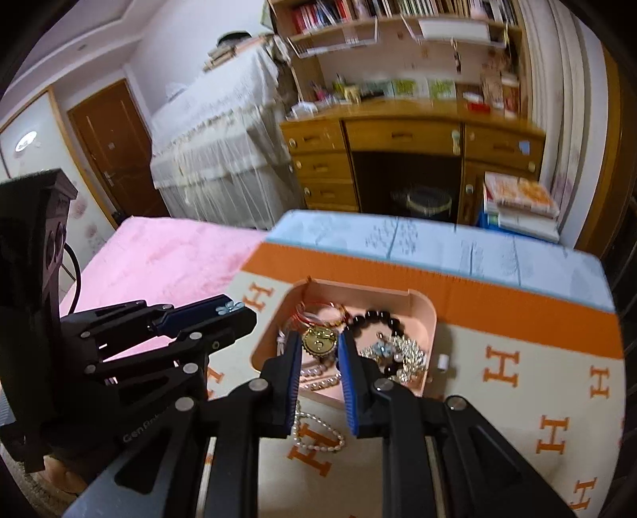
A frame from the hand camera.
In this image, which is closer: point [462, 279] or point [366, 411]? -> Point [366, 411].
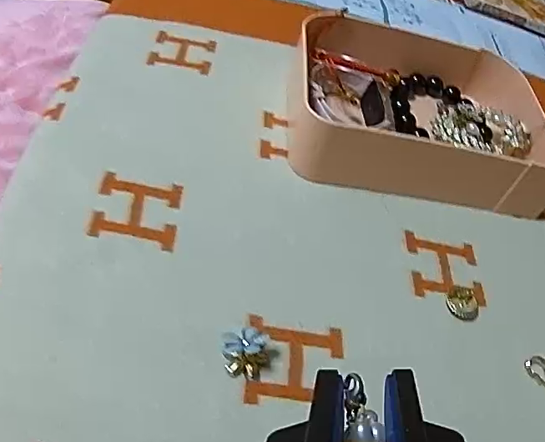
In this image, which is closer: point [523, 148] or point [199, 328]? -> Point [199, 328].
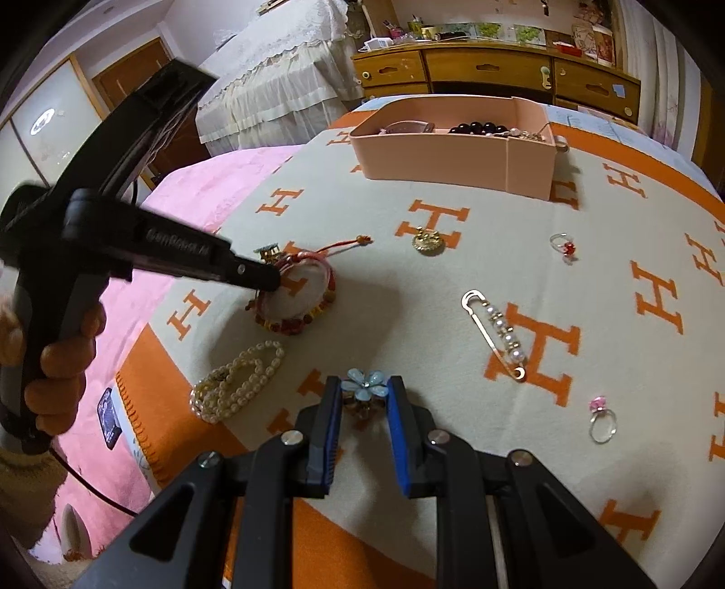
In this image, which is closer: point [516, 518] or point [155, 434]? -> Point [516, 518].
